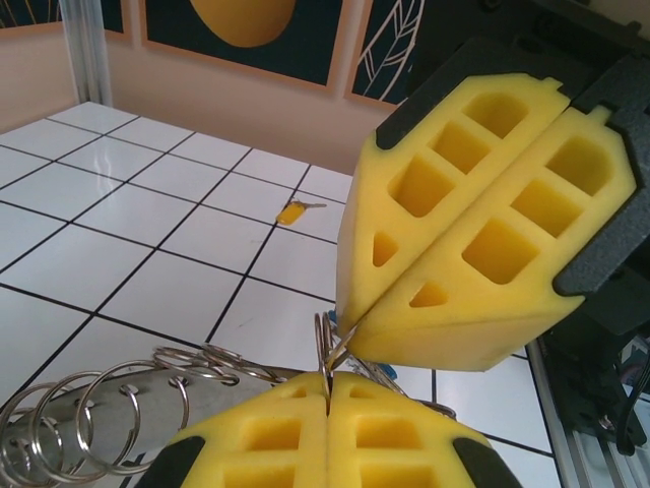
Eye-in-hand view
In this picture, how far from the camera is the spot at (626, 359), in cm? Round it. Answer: approximately 40 centimetres
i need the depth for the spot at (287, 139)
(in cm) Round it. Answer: approximately 70 centimetres
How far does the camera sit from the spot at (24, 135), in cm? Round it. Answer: approximately 55 centimetres
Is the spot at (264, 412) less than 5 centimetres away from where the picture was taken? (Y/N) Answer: N
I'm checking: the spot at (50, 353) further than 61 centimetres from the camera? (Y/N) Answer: N
